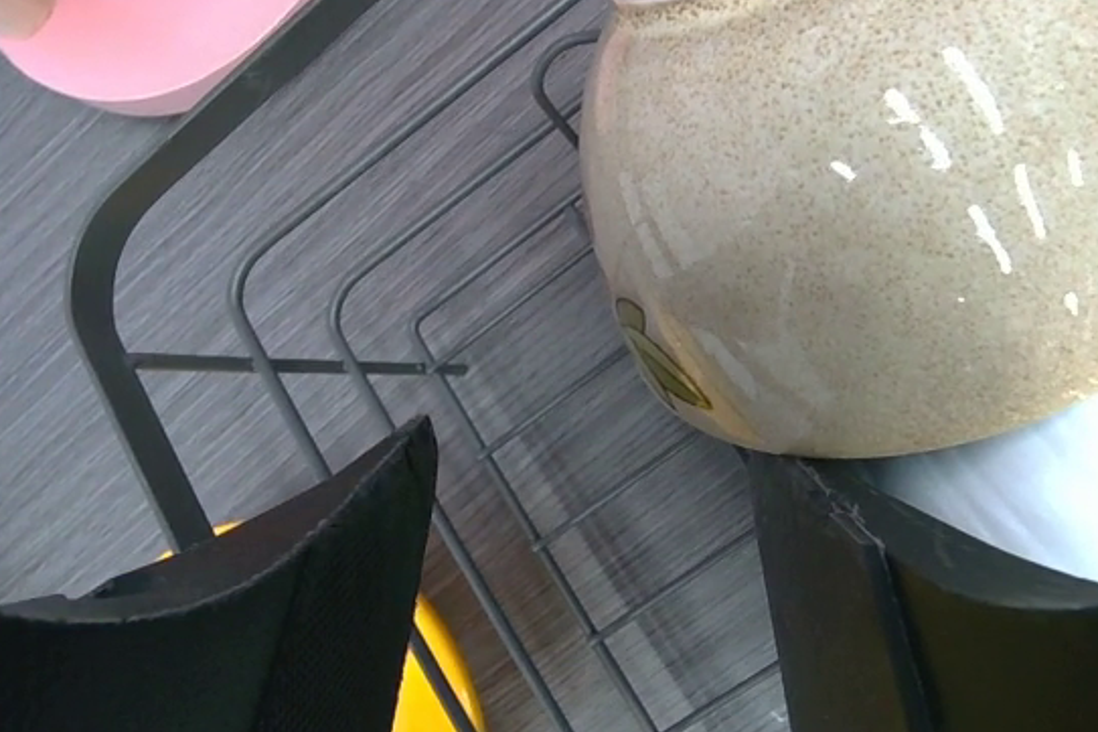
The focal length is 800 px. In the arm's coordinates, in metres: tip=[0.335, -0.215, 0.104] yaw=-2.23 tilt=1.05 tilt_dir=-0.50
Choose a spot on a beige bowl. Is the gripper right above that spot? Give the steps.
Beige bowl: pixel (926, 110)
Where the gripper would land: (686, 452)
Gap right in the image ≈ 0.055 m
Gap up in the image ≈ 0.038 m
Image right, in the arm's axes = (cos(yaw), sin(yaw)) = (cos(-2.23), sin(-2.23)) = (-0.612, -0.790)
Image up, in the arm's axes = (-sin(yaw), cos(yaw)) = (0.790, -0.612)
Move = gap right · image right + gap up · image up = 0.055 · (-0.612, -0.790) + 0.038 · (0.790, -0.612) = (-0.004, -0.067) m
Goal = tip + move = (0.335, -0.215) + (-0.004, -0.067) = (0.331, -0.282) m
Distance to move = √((-0.004)² + (-0.067)²) = 0.067 m
Lined up (within 0.02 m)? 0.067 ≥ 0.02, so no
